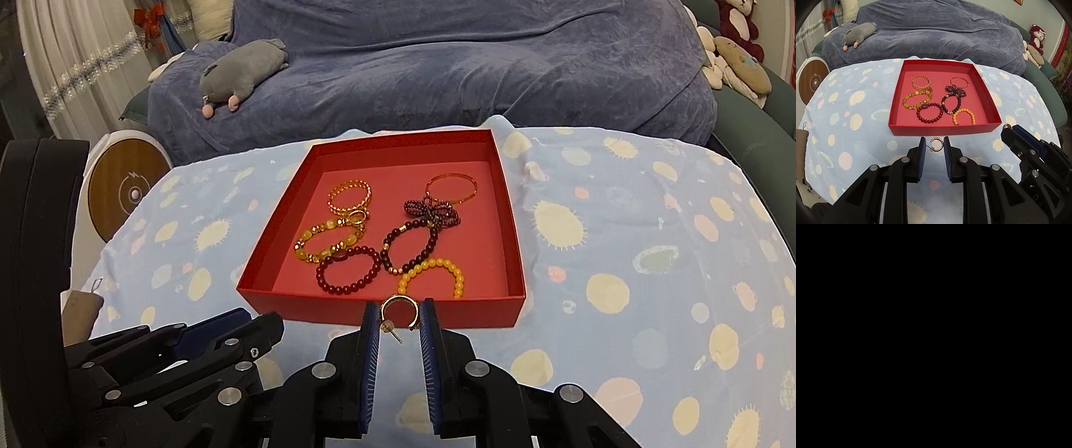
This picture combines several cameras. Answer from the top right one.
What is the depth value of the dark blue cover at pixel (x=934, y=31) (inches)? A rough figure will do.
33 inches
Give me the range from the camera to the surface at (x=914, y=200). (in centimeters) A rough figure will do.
15 centimeters
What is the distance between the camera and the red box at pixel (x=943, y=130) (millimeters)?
204 millimeters
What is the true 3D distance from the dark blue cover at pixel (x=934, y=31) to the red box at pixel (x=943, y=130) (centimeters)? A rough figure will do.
104 centimeters
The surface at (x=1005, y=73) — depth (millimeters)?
447 millimeters
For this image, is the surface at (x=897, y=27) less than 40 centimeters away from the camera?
no
